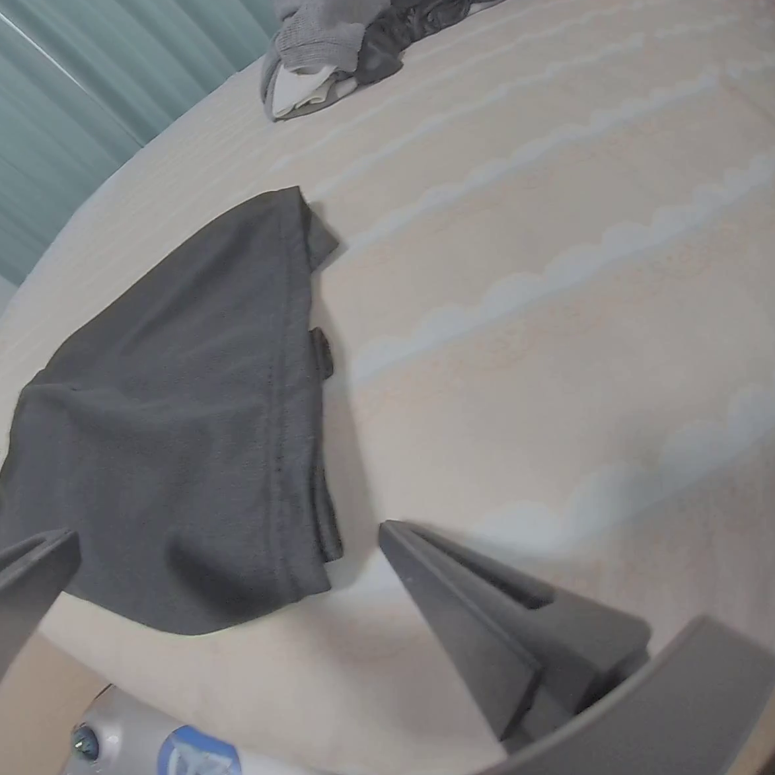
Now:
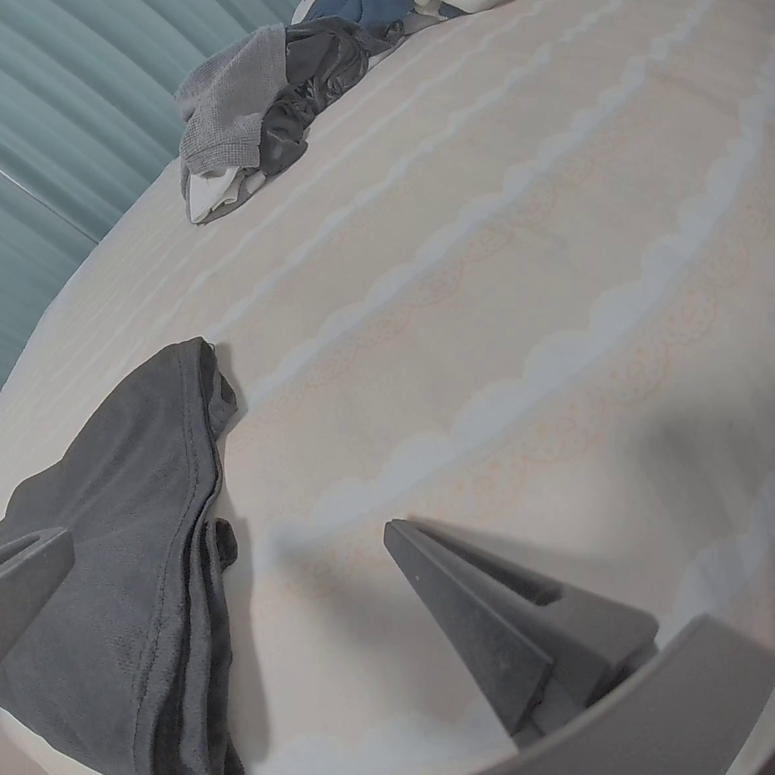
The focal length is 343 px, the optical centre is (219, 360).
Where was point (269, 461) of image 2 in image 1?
[366, 295]
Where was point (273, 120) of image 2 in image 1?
[374, 34]
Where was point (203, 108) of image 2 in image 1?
[309, 7]
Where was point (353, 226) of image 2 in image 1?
[452, 128]
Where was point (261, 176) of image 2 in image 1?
[353, 83]
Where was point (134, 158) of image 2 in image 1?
[196, 68]
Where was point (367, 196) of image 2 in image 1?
[466, 109]
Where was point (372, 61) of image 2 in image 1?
[474, 8]
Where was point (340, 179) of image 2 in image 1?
[439, 93]
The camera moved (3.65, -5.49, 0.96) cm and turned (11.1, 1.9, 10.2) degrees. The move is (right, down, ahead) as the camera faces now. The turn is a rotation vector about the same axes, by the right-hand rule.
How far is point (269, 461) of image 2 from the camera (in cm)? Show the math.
Match in image 1: (366, 295)
Lens distortion: too large to triangulate
Estimated depth ≈ 14.4 cm
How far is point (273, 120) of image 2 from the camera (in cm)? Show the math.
Match in image 1: (374, 34)
Lens distortion: too large to triangulate
Estimated depth ≈ 29.8 cm
